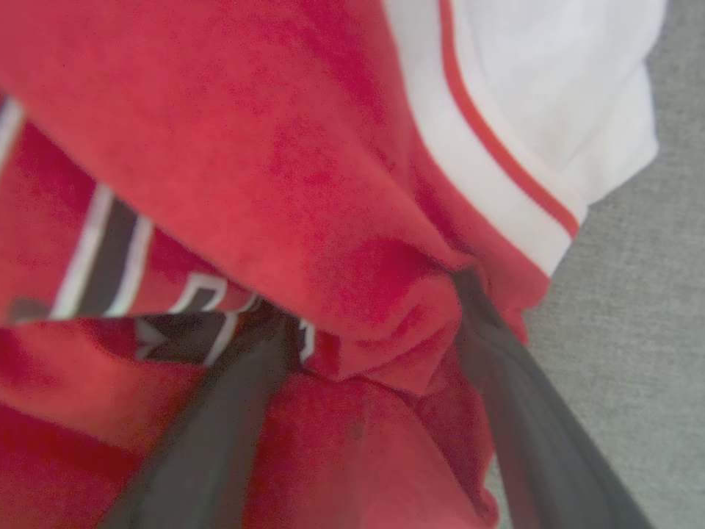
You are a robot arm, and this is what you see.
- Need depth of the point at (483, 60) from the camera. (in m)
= 0.074
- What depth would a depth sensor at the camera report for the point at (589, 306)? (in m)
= 0.093
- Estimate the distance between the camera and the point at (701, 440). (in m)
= 0.101
